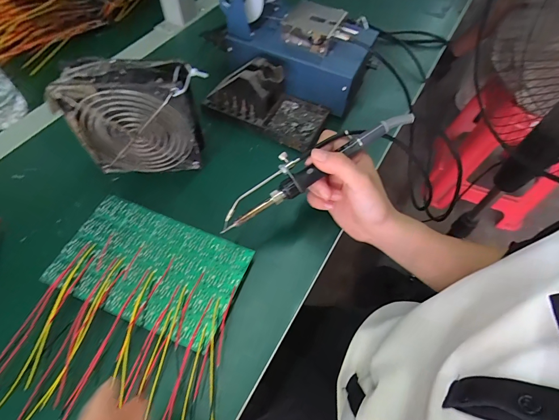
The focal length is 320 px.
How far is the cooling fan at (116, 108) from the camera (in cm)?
34.0
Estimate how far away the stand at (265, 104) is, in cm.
40.9
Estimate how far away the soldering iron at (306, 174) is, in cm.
30.9
